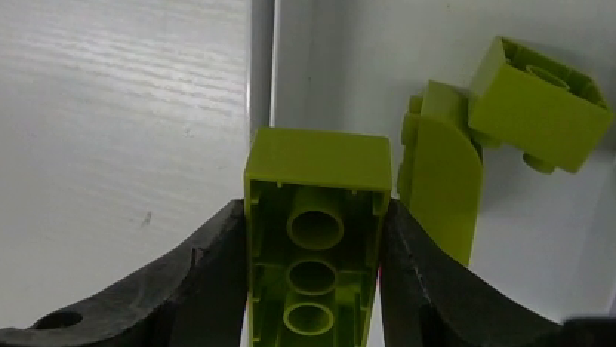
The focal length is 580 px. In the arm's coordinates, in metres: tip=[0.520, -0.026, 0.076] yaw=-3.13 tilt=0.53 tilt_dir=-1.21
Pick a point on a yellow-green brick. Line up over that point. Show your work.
Yellow-green brick: at (317, 298)
Going straight down, the gripper lands at: (313, 211)
Gap right in the picture ≈ 0.004 m
Gap up in the picture ≈ -0.019 m
Picture right, in the arm's axes = (cos(yaw), sin(yaw)) = (cos(-3.13), sin(-3.13)) = (-1.000, -0.012)
Picture up, in the arm's axes = (-sin(yaw), cos(yaw)) = (0.012, -1.000)
Move = gap right × picture right + gap up × picture up = 0.004 × (-1.000, -0.012) + (-0.019) × (0.012, -1.000) = (-0.004, 0.019) m
Target = tip + move = (0.520, -0.026) + (-0.004, 0.019) = (0.516, -0.007) m
Distance to move = √((-0.004)² + 0.019²) = 0.019 m
Already lined up (within 0.02 m)? 0.019 < 0.02, so yes
